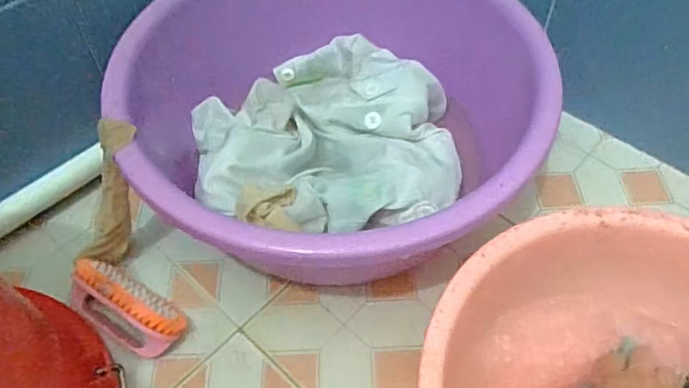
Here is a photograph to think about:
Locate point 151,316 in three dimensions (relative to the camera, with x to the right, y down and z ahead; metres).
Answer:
(-0.189, 0.120, 0.540)

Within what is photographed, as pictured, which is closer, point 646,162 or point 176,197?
point 176,197

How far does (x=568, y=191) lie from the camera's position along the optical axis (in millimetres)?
676

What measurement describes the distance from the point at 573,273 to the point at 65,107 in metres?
0.651

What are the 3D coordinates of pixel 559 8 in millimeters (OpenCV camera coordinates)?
(262, -226, 673)

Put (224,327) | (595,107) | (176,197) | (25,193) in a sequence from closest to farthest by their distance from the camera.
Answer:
(176,197) < (224,327) < (25,193) < (595,107)

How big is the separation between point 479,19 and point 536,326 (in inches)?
13.63

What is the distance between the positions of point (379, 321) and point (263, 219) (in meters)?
0.162

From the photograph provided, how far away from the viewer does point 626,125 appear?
2.329 feet

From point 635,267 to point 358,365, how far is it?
11.00 inches

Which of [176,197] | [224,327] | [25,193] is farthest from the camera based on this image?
[25,193]

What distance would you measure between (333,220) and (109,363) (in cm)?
25.7

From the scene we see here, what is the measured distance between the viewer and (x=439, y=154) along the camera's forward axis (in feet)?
2.111

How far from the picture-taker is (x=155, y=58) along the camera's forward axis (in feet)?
2.007

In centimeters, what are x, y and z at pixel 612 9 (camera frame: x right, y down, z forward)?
(31.4, -21.6, 64.7)

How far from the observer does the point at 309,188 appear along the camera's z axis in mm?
597

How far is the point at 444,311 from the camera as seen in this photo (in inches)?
17.35

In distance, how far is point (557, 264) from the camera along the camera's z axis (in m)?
0.521

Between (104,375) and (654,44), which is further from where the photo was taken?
(654,44)

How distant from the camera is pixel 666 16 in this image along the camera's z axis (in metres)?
0.617

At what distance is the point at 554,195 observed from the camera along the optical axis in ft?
2.211

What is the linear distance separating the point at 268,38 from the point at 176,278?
35.1 centimetres

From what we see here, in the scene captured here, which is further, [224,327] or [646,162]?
[646,162]
